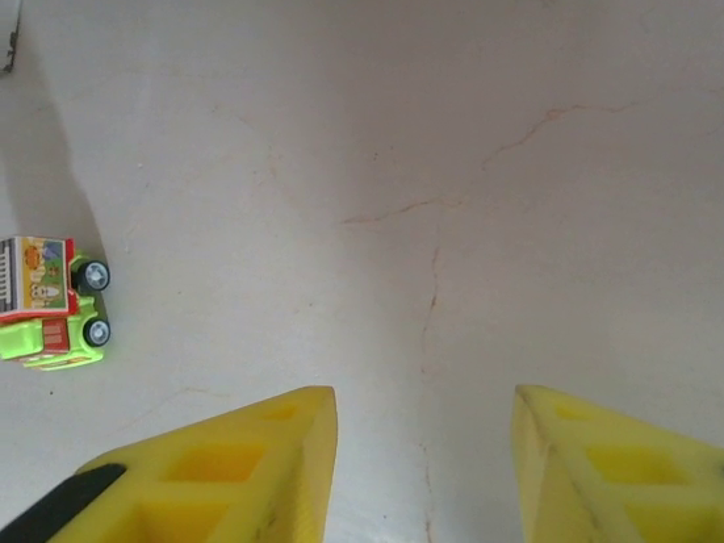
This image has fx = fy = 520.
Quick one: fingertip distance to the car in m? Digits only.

0.168

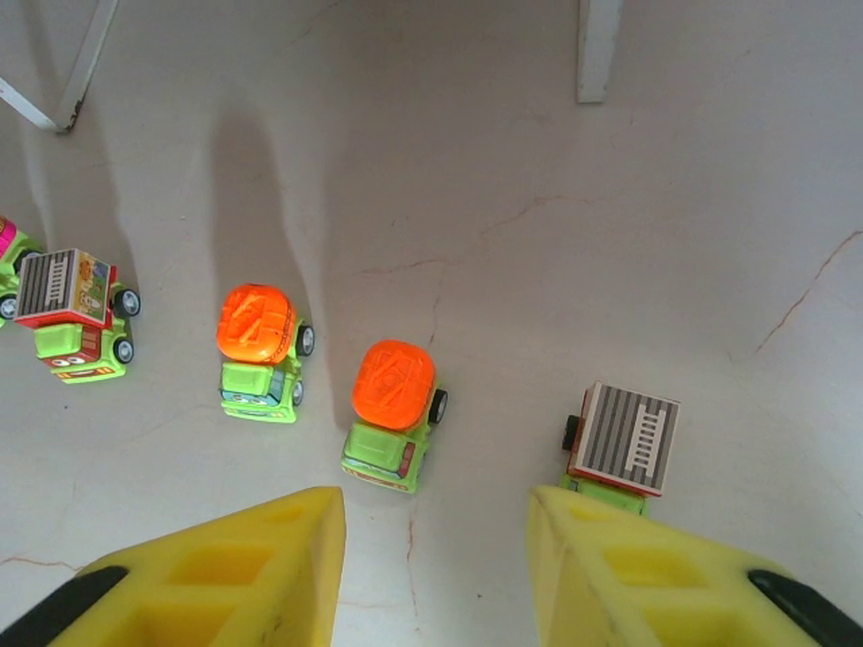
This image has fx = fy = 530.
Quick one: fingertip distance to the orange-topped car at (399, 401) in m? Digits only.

0.083

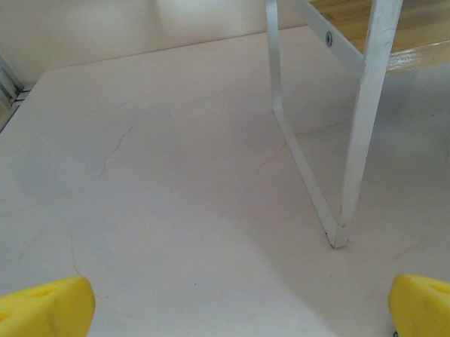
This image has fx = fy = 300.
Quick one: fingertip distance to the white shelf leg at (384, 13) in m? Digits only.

0.117

